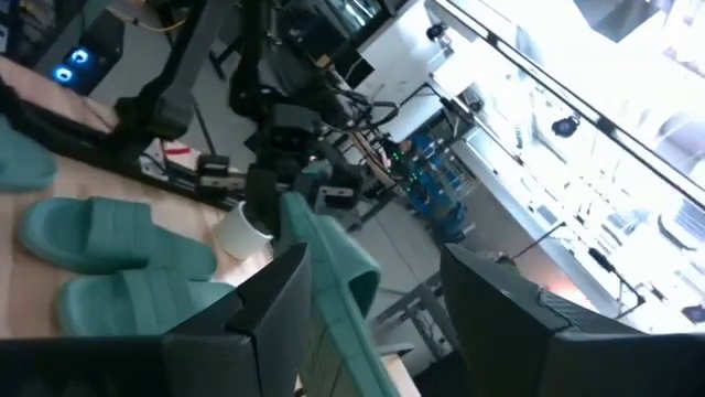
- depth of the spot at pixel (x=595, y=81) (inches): 107.8
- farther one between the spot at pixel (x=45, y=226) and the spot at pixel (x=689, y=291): spot at pixel (x=689, y=291)
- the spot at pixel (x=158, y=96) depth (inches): 21.5
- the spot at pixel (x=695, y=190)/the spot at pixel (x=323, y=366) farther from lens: spot at pixel (x=695, y=190)
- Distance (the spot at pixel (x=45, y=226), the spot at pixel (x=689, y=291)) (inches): 204.0
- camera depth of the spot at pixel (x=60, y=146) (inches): 20.4
